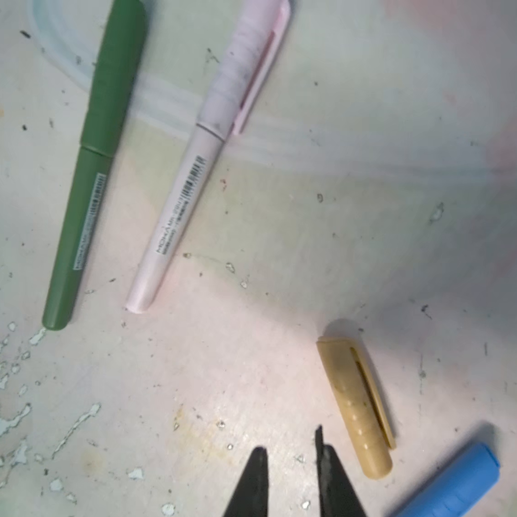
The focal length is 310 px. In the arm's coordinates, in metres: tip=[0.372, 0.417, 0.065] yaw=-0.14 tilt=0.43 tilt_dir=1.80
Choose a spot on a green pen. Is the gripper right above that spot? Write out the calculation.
Green pen: pixel (127, 18)
Spot straight below the gripper: (302, 397)
Offset right in the picture ≈ -0.069 m
Offset up in the picture ≈ 0.149 m
Picture right, in the arm's axes = (cos(yaw), sin(yaw)) = (cos(-0.14), sin(-0.14)) = (0.990, -0.140)
Picture up, in the arm's axes = (-sin(yaw), cos(yaw)) = (0.140, 0.990)
Move = offset right * picture right + offset up * picture up = -0.069 * (0.990, -0.140) + 0.149 * (0.140, 0.990) = (-0.047, 0.157) m
Goal = tip + move = (0.372, 0.417) + (-0.047, 0.157) = (0.325, 0.574) m
Length of the move = sqrt((-0.047)^2 + 0.157^2) = 0.164 m
Lined up (within 0.02 m)? 0.164 >= 0.02, so no
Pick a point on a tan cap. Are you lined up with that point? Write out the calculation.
Tan cap: pixel (347, 369)
Spot straight below the gripper: (302, 397)
Offset right in the picture ≈ 0.019 m
Offset up in the picture ≈ 0.016 m
Picture right, in the arm's axes = (cos(yaw), sin(yaw)) = (cos(-0.14), sin(-0.14)) = (0.990, -0.140)
Picture up, in the arm's axes = (-sin(yaw), cos(yaw)) = (0.140, 0.990)
Move = offset right * picture right + offset up * picture up = 0.019 * (0.990, -0.140) + 0.016 * (0.140, 0.990) = (0.021, 0.013) m
Goal = tip + move = (0.372, 0.417) + (0.021, 0.013) = (0.393, 0.430) m
Length of the move = sqrt(0.021^2 + 0.013^2) = 0.025 m
Lined up (within 0.02 m)? 0.025 >= 0.02, so no
